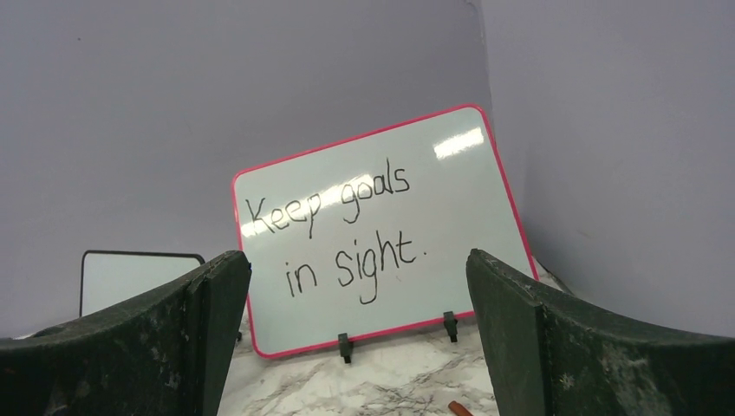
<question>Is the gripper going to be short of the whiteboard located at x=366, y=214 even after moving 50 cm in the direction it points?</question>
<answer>No</answer>
